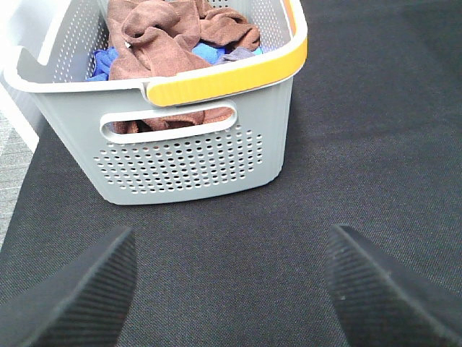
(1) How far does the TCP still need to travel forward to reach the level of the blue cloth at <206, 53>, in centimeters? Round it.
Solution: Around 42 cm
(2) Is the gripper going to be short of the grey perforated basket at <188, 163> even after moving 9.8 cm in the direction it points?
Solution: Yes
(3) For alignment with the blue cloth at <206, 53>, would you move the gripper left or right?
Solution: Left
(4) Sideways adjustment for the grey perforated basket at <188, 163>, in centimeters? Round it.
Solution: 4 cm left
